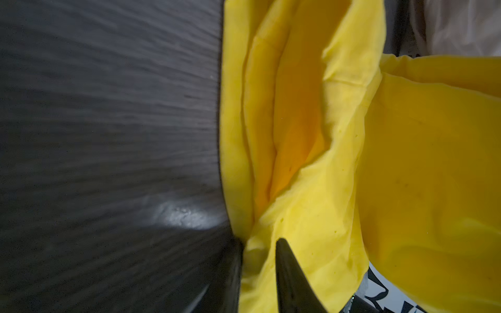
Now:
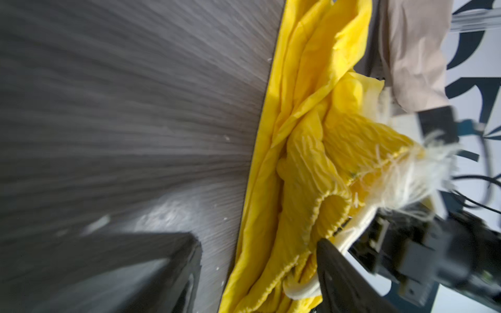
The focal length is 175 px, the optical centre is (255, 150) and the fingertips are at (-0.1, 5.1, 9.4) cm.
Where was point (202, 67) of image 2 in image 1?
[111, 136]
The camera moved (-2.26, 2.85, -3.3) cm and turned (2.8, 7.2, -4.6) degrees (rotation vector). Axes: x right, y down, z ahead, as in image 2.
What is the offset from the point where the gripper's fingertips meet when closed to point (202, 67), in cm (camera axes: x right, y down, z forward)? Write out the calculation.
Match in image 1: (111, 136)
Lens distortion: small
Without the rotation = (111, 136) rotated by (-2.8, -7.2, 4.6) degrees = (72, 130)
Shift in x = 72 - 202 = -130 px
Pixels from centre = 72 - 255 = -183 px
Depth = (focal length × move right - pixels from centre × move ahead) / shift = (175 × (-2.26) - (-183) × (-3.3)) / (-130) = (-395.5 - 603.9) / (-130) = -999.4 / (-130) = 7.7 cm
Right of the camera ≈ -2.3 cm
Down from the camera ≈ -3.4 cm
Offset = (right, down, depth) - fingertips = (-2.3, -3.4, 7.7) - (-0.1, 5.1, 9.4) = (-2.2, -8.5, -1.7) cm
Between the fingers? no
